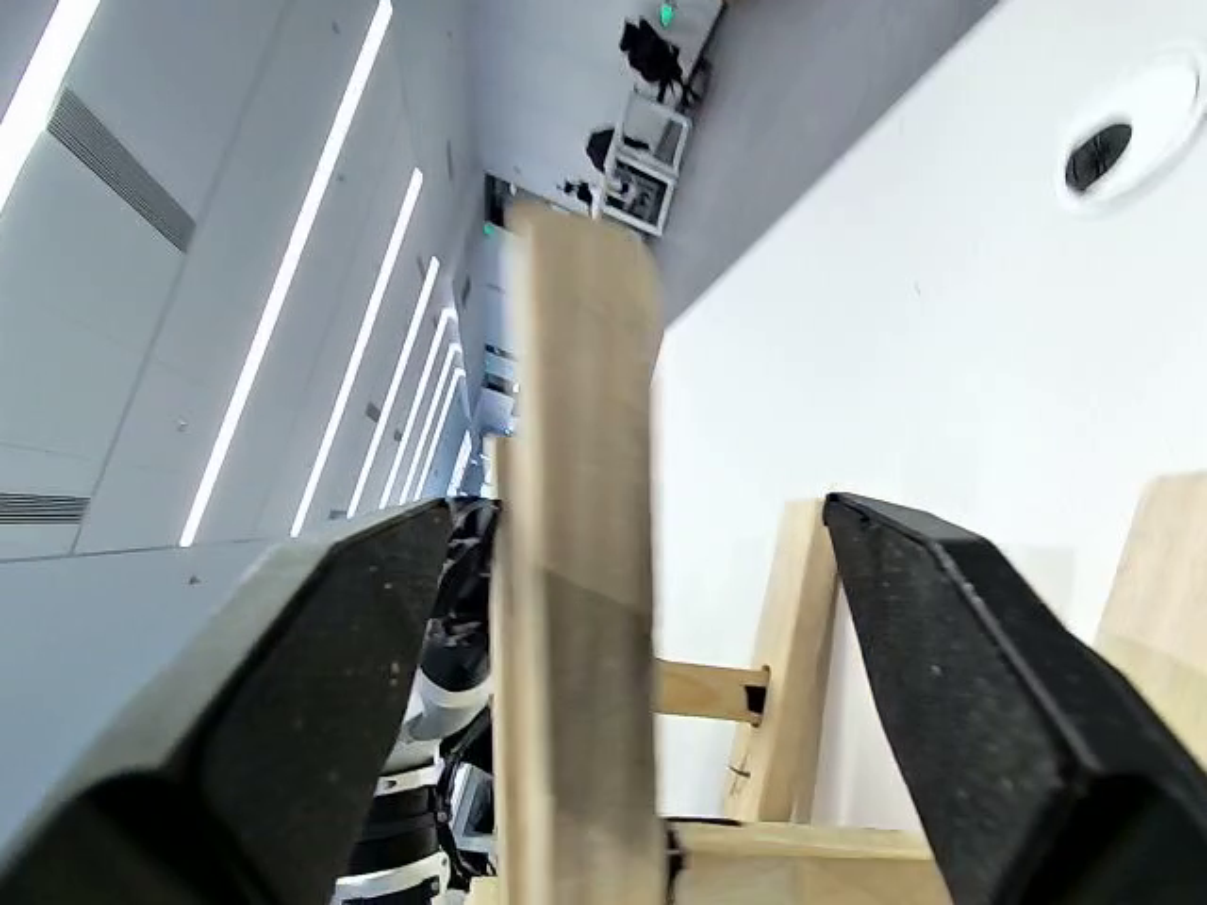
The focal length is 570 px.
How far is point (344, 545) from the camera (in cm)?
6.4
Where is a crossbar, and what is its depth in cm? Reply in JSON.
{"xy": [710, 691], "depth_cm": 31.2}
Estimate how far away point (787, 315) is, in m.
0.487
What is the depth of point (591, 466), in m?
0.083
